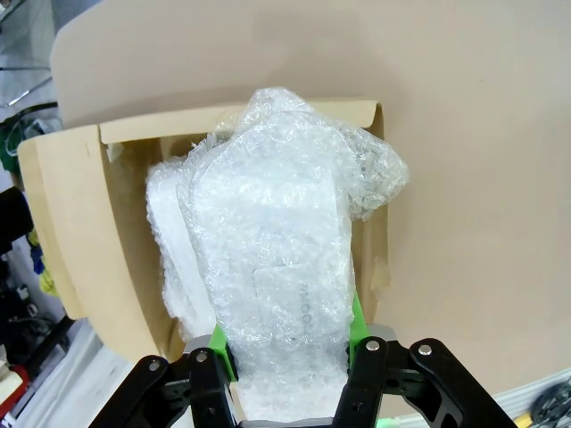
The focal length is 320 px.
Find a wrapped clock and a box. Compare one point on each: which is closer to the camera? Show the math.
Wrapped clock: pixel (276, 241), depth ≈ 10.1 cm
Box: pixel (75, 214), depth ≈ 24.4 cm
Compare the depths: 10.1 < 24.4
Closer to the camera: wrapped clock
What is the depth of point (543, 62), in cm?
20.4
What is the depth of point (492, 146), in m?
0.245
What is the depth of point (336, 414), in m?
0.076
